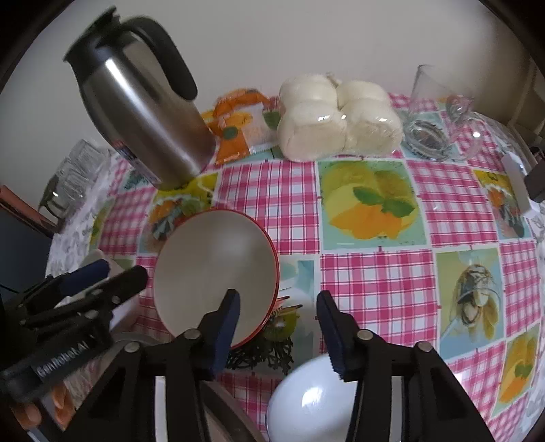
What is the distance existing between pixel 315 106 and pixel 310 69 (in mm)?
185

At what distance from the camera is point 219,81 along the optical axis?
0.965 feet

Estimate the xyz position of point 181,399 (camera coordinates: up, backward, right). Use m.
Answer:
(-0.048, -0.044, -0.028)

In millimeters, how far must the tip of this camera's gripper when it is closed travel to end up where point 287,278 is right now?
72

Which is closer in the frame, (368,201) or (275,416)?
(275,416)

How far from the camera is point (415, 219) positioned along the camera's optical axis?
190 millimetres

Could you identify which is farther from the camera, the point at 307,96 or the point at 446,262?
the point at 307,96

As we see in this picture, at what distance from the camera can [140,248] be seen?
25.2 centimetres

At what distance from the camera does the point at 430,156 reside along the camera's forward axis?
209 mm

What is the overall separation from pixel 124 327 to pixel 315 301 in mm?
234

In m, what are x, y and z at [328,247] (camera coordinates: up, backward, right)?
(-0.007, -0.203, 0.052)

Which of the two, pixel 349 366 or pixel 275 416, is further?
pixel 275 416

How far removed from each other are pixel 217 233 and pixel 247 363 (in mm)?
128

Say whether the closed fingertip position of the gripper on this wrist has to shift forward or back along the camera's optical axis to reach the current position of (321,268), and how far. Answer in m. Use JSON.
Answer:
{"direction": "forward", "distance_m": 0.068}

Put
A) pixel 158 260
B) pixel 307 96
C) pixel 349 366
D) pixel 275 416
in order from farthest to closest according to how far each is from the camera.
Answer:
1. pixel 307 96
2. pixel 158 260
3. pixel 275 416
4. pixel 349 366

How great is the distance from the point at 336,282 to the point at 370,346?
0.403ft

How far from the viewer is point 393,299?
17.1 cm

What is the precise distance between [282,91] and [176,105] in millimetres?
137

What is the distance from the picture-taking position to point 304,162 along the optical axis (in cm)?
24.2

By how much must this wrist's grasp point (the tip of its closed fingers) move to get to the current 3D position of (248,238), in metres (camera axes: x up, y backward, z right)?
(0.038, -0.041, -0.024)

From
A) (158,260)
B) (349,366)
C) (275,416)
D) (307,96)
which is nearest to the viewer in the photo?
(349,366)

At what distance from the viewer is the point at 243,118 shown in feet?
0.791

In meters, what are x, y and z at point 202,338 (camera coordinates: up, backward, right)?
(-0.041, -0.075, -0.030)

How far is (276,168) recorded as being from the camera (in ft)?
0.819

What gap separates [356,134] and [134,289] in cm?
25.0

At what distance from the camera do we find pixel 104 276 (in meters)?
0.146

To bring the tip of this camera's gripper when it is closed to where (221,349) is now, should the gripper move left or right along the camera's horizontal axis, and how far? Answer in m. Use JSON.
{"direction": "left", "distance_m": 0.024}
